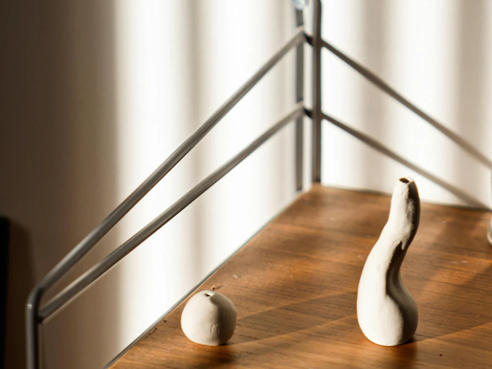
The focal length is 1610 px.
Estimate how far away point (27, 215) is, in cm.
147.0
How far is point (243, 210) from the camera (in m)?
1.41
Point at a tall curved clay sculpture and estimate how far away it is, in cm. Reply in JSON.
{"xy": [385, 273], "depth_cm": 110.4}
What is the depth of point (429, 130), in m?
1.34
